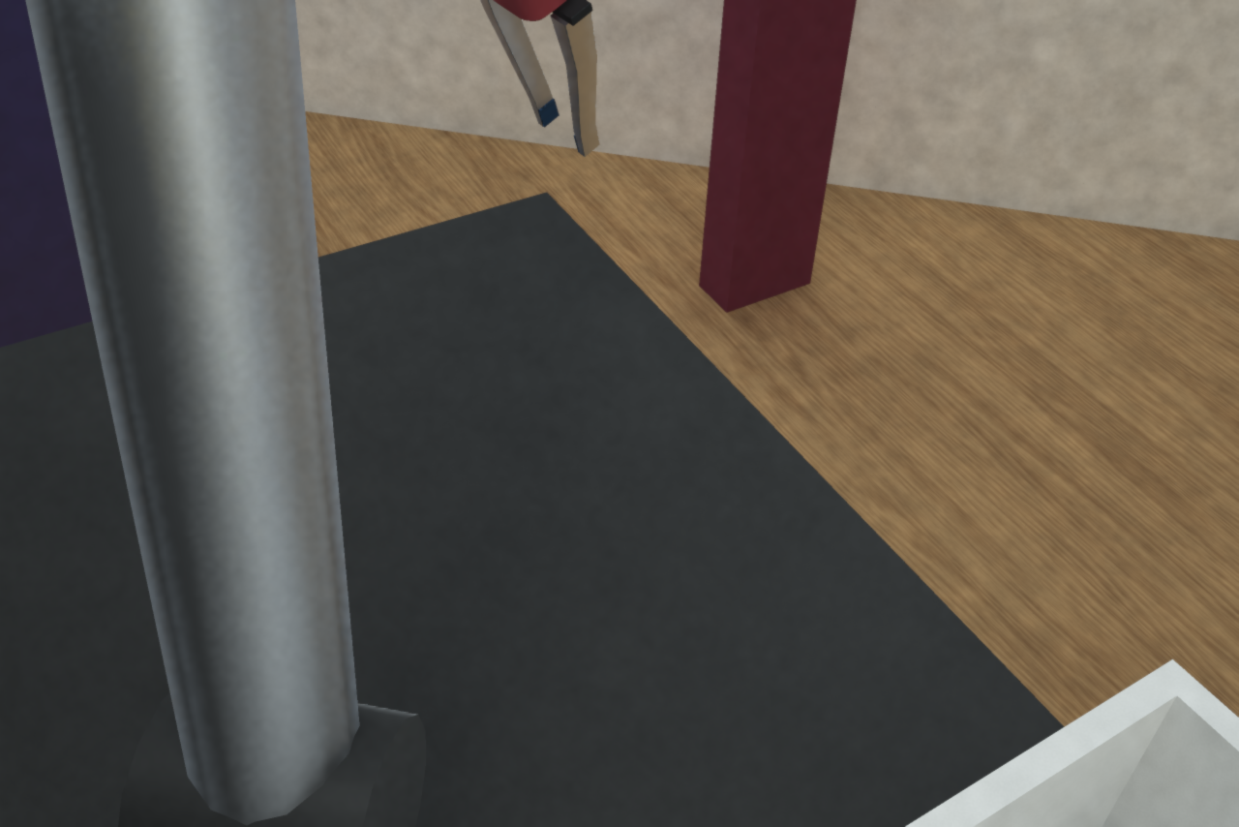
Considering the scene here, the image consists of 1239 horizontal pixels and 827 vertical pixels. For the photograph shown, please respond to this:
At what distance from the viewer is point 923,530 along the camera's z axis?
194.7cm

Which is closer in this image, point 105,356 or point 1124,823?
point 105,356

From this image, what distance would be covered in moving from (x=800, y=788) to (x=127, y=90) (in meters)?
0.512

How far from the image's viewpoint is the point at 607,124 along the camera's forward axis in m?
2.723

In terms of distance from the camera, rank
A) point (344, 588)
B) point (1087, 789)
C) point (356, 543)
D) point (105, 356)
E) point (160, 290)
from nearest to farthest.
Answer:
point (160, 290)
point (105, 356)
point (344, 588)
point (1087, 789)
point (356, 543)

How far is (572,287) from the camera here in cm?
97.9

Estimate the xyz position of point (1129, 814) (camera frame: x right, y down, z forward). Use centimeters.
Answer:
(20.2, 15.9, 48.7)

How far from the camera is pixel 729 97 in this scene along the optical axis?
2.091 meters

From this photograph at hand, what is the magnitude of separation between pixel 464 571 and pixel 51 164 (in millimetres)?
1429

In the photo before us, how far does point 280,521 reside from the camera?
0.353 meters

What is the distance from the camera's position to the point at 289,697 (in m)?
0.390

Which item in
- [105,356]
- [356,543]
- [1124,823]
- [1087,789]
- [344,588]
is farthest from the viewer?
[356,543]

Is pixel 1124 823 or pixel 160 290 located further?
pixel 1124 823

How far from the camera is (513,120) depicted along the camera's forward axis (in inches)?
109.00

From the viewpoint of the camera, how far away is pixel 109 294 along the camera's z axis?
1.010 ft

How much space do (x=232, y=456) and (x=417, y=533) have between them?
0.454m

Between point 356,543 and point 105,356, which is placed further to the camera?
point 356,543

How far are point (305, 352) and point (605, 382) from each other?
56.4cm

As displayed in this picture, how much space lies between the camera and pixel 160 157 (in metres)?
0.284

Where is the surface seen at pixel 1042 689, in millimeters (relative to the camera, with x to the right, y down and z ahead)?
(596, 389, 1729)

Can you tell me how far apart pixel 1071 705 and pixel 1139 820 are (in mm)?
1323

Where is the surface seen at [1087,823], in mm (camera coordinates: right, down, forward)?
(186, 163, 487)

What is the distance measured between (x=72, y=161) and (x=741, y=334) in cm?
204.2
